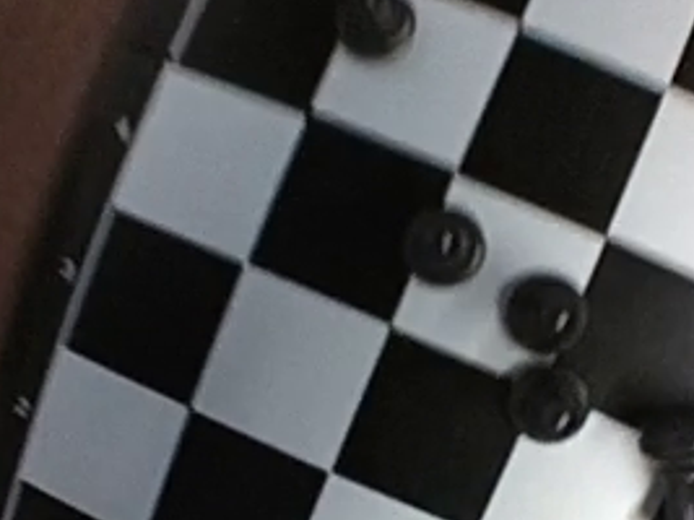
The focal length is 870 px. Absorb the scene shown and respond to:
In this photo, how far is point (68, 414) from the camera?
180mm

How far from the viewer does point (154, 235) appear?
0.584ft

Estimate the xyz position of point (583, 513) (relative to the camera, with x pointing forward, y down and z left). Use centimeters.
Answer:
(16.3, 5.0, -4.6)

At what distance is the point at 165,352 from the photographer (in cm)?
17.7

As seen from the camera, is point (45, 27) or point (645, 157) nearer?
point (645, 157)

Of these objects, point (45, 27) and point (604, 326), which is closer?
point (604, 326)

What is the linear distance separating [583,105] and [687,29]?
2.7 cm

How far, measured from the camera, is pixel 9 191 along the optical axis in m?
0.201

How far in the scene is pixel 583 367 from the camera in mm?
164

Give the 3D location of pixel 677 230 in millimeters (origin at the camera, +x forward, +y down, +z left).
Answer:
(162, -7, -64)

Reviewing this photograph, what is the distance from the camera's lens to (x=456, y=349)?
168mm

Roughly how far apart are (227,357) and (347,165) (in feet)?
0.148

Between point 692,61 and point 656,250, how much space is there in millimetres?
39

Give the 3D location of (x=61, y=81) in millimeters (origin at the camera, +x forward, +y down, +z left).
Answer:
(200, -43, 68)

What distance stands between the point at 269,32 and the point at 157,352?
2.71 inches

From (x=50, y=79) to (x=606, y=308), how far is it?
13.7 centimetres

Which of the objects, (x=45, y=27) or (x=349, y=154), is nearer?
(x=349, y=154)

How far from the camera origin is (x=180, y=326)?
177 millimetres

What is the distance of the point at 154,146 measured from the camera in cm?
17.9

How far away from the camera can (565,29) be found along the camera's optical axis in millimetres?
166

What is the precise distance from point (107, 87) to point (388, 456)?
0.317 ft
